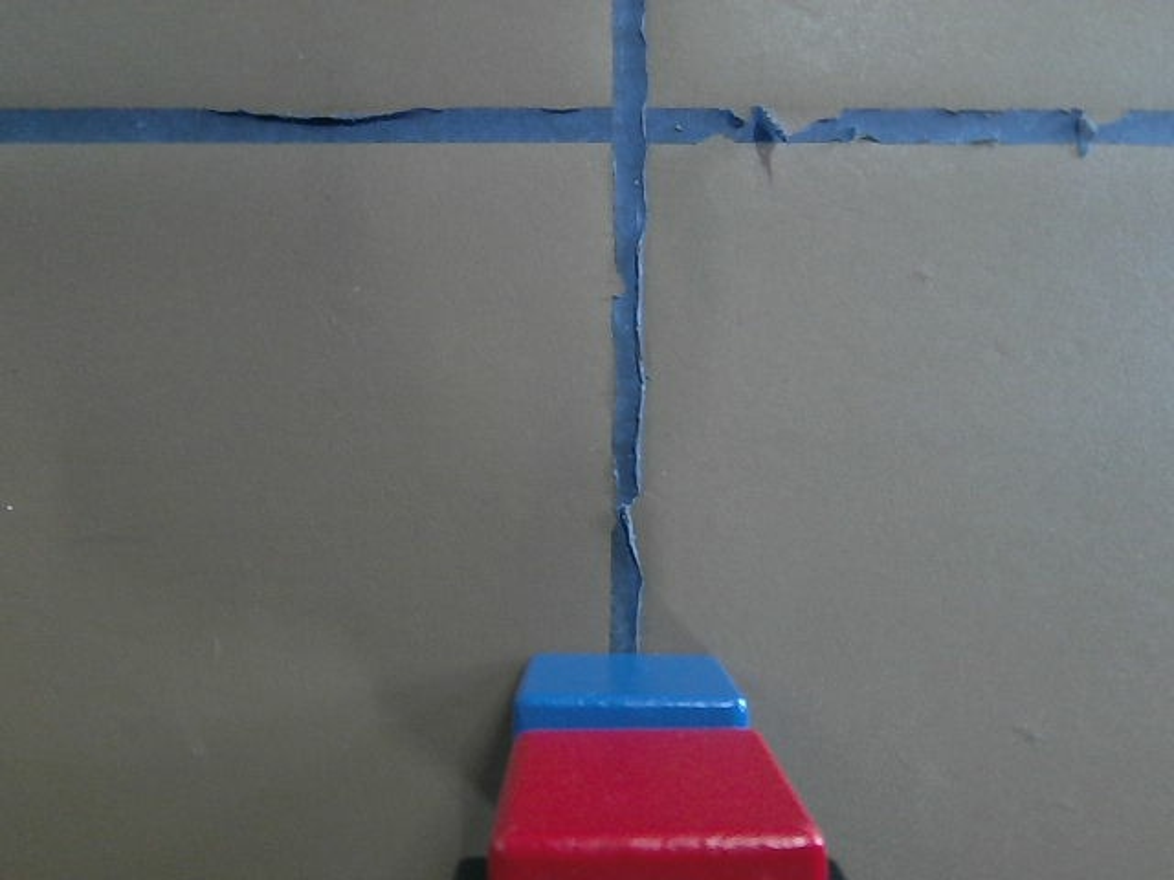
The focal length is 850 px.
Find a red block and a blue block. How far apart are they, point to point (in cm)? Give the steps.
Red block: pixel (659, 807), depth ≈ 14.2 cm
Blue block: pixel (628, 690), depth ≈ 18.8 cm
Offset in the image plane ≈ 0.7 cm
Depth offset = 18.8 − 14.2 = 4.6 cm
Distance = √(offset in the image plane² + depth offset²) = √(0.7² + 4.6²) = 4.7 cm
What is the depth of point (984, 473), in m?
0.23
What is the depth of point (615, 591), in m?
0.23
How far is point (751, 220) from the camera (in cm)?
23.4
